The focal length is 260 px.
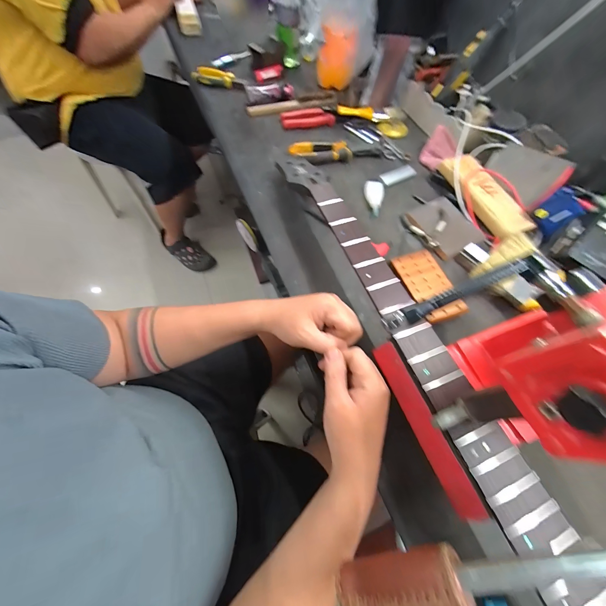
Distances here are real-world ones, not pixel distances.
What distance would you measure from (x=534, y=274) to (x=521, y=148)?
52.7 centimetres

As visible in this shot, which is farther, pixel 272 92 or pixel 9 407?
pixel 272 92

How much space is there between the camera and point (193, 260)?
1308 mm

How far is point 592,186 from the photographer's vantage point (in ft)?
1.438

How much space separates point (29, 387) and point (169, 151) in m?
0.986

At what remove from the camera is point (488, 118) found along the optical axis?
549 mm

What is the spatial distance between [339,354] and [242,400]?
28.0 cm

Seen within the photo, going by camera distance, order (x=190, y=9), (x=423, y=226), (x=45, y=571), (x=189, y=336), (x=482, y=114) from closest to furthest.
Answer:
1. (x=45, y=571)
2. (x=189, y=336)
3. (x=423, y=226)
4. (x=482, y=114)
5. (x=190, y=9)

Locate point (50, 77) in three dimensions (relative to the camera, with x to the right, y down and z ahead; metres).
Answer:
(-0.768, -0.688, 0.799)

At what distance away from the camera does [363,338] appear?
13.83 inches

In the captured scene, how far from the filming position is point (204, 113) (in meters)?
0.716

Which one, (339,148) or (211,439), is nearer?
(211,439)

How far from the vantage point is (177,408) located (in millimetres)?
398

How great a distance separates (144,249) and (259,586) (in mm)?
1875

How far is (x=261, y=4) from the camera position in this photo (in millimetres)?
1068

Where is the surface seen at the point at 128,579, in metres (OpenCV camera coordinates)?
(-0.131, 0.207, 0.197)

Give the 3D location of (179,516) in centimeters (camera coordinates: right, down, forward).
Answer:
(-13.0, 22.4, 27.5)

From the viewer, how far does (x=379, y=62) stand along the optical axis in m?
0.588

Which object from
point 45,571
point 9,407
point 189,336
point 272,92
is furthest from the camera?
point 272,92

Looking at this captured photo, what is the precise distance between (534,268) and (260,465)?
490mm

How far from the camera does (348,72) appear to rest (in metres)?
0.768

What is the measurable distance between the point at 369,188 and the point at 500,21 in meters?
0.412

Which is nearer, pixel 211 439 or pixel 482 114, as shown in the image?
pixel 211 439
